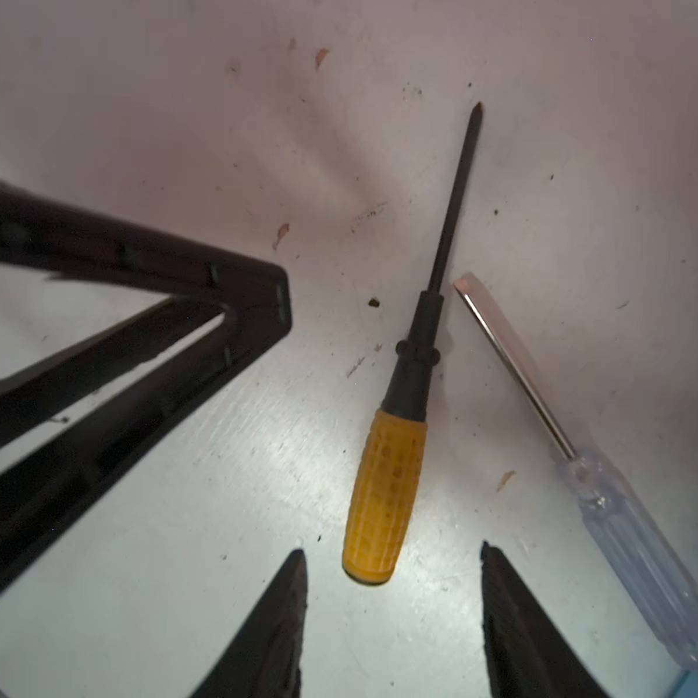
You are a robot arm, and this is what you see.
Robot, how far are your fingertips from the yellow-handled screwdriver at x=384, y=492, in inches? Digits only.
1.4

